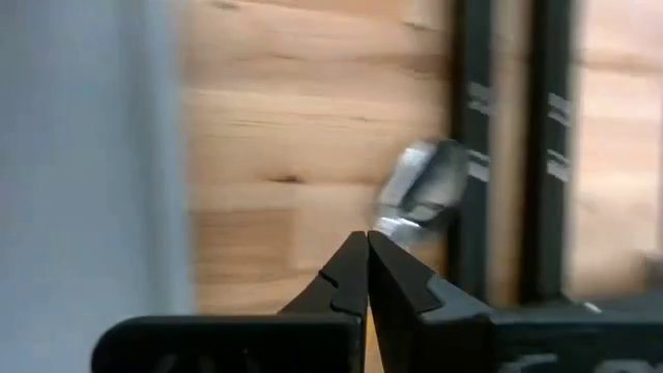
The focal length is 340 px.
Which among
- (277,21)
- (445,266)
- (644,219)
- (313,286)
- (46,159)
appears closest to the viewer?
(313,286)

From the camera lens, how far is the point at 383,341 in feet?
0.269

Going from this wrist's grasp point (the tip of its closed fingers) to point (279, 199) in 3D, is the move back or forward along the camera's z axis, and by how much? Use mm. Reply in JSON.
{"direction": "forward", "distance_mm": 64}

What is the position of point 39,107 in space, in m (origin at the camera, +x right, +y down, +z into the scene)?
(-0.126, -0.034, 0.141)

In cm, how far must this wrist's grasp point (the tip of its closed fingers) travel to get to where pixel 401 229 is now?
8.2

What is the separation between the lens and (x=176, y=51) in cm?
15.6

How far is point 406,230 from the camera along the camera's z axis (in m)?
0.187

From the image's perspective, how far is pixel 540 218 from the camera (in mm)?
203

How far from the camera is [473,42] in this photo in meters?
0.189

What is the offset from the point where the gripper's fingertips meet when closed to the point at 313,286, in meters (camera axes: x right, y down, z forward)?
(-0.015, 0.002, -0.041)

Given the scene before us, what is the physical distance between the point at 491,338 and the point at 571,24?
0.804 ft

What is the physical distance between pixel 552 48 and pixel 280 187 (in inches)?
7.22

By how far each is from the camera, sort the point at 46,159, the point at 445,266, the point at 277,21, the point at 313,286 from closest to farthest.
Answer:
the point at 313,286 → the point at 46,159 → the point at 277,21 → the point at 445,266

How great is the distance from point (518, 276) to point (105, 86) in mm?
248

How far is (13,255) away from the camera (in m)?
0.141

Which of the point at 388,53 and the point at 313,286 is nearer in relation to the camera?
the point at 313,286

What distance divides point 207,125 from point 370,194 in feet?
0.301

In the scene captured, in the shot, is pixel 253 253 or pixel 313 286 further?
pixel 253 253

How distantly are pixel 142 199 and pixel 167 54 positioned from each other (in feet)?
0.225

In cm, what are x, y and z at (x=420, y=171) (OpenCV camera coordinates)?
(4.6, -0.9, 18.4)

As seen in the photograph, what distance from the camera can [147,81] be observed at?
15.2 cm

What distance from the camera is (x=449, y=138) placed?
19.6cm

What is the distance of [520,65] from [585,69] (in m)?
0.052

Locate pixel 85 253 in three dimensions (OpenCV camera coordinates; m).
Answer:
(-0.114, 0.030, 0.150)

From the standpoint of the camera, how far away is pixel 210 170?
0.164 metres

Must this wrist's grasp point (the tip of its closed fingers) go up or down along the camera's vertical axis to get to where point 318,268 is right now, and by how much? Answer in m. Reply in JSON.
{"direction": "down", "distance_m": 0.025}
